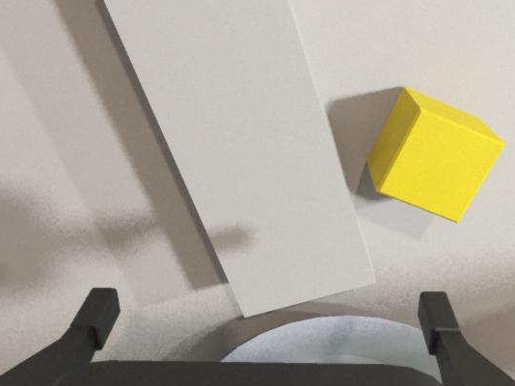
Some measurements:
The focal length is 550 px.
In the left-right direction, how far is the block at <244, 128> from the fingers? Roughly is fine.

left: 12 millimeters

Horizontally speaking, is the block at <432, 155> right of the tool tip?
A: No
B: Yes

B

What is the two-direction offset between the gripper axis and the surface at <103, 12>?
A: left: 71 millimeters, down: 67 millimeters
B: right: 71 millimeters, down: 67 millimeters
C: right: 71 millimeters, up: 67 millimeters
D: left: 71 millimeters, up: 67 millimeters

D

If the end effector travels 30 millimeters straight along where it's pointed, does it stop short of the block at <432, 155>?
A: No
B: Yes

B

